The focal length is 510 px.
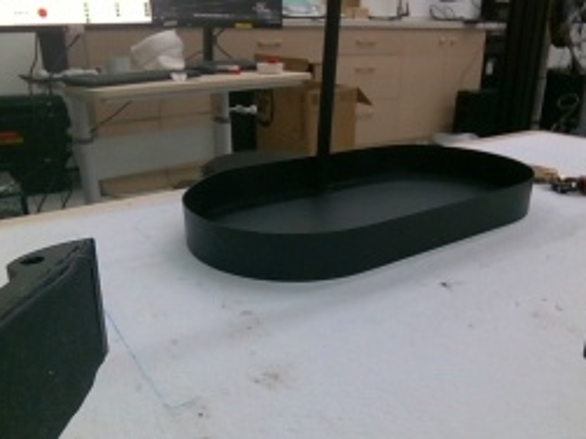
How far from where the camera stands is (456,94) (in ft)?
11.249

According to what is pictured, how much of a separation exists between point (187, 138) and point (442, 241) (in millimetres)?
1827

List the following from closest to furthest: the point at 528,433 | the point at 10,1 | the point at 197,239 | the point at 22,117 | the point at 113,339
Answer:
the point at 528,433 → the point at 113,339 → the point at 197,239 → the point at 10,1 → the point at 22,117

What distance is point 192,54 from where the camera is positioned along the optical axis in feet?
6.814

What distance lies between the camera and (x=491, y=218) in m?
0.362

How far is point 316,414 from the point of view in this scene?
192mm

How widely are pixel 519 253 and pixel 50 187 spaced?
268.2 cm

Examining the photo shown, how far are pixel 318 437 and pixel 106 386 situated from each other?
0.299ft

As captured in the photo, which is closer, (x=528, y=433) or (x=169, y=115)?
(x=528, y=433)

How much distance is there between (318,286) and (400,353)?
0.243 feet

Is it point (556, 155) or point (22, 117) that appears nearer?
point (556, 155)

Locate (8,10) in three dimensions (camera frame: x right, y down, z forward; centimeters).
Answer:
(-80.0, -58.7, 143.2)

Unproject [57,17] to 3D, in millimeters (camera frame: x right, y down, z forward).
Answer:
(-702, -601, 1519)

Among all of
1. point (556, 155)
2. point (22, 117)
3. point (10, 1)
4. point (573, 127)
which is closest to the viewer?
point (556, 155)

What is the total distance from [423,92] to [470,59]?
1.495ft

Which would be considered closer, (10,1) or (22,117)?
(10,1)

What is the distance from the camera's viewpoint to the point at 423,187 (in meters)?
0.467

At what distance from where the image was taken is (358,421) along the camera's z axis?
18.8 cm

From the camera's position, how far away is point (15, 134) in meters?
2.451

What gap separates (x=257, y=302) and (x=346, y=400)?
8.8cm

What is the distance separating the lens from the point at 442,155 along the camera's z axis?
0.496 m

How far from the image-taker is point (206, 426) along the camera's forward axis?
0.610ft

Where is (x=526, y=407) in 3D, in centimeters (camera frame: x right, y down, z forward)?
(9.1, 7.3, 19.4)
